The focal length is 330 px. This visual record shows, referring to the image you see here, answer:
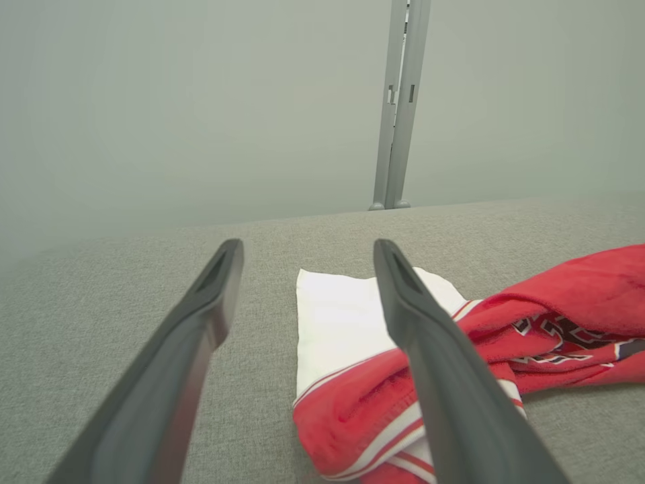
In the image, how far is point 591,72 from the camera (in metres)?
0.738

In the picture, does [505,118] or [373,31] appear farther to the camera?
[505,118]

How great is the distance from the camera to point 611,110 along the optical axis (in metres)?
0.795

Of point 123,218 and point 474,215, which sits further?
point 123,218

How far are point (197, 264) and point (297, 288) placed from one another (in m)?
0.120

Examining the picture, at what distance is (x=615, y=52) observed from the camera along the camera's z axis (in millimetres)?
724

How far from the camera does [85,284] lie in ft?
1.025

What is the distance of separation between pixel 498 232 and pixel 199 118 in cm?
54.0

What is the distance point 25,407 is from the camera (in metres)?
0.200

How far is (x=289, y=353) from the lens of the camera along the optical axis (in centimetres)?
24.4

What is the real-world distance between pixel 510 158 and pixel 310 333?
76.7 centimetres

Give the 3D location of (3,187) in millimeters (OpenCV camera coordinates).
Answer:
(-637, -109, 580)

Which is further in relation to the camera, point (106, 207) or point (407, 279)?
point (106, 207)

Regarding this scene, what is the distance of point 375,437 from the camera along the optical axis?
161 millimetres

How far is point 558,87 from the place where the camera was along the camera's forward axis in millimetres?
742

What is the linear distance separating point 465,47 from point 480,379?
76.8 cm

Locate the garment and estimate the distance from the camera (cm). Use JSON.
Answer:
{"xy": [568, 323], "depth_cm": 23.8}

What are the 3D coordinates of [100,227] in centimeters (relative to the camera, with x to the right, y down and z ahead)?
(-48.2, -3.1, 66.7)
